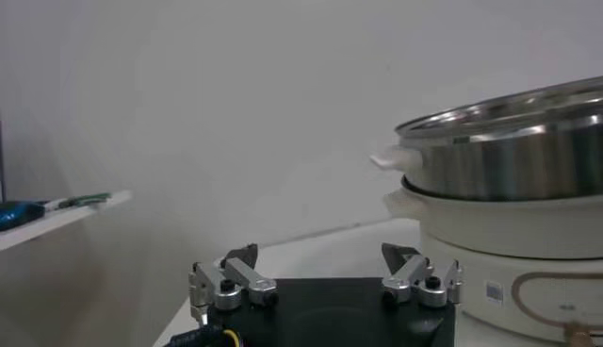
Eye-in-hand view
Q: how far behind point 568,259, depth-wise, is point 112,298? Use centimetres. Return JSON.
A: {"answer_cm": 55.0}
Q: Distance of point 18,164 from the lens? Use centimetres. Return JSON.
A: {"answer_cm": 75.3}
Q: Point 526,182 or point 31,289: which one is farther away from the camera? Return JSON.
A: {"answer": "point 31,289"}
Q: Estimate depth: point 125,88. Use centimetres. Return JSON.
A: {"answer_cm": 69.8}
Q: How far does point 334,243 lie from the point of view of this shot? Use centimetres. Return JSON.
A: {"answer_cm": 64.3}
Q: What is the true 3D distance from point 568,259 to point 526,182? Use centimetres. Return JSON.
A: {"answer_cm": 7.5}
